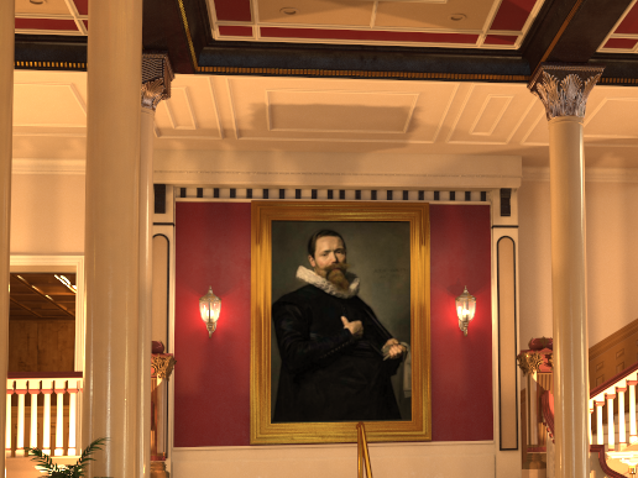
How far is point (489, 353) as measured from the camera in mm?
15300

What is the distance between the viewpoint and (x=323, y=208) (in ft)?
51.2

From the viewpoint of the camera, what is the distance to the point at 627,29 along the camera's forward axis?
1077cm

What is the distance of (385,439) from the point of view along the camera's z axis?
49.1ft

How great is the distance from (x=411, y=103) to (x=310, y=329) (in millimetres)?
3697

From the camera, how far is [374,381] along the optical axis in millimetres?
15166

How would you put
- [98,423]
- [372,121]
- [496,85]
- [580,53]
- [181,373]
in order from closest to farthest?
[98,423] < [580,53] < [496,85] < [372,121] < [181,373]

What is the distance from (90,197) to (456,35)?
16.3 ft

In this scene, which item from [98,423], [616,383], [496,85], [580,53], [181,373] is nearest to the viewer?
[98,423]

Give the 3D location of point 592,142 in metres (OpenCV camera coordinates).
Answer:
(3.78, -1.34, 14.86)

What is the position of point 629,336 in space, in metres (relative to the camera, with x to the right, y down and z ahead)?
(4.67, 1.43, 15.65)

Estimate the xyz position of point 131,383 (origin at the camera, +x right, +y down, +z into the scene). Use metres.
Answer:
(-1.20, 0.95, 7.16)

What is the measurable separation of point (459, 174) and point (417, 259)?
1.34 meters

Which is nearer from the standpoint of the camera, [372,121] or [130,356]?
[130,356]

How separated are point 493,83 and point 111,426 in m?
7.18

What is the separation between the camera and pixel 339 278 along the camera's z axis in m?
15.5

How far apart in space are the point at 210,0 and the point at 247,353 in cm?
618

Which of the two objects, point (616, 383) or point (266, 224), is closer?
point (616, 383)

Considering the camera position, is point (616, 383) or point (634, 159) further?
point (634, 159)

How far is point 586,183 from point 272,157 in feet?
15.5

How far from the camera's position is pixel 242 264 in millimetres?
15499

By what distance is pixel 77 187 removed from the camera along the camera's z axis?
15.9 metres

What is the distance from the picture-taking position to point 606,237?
15.9 meters
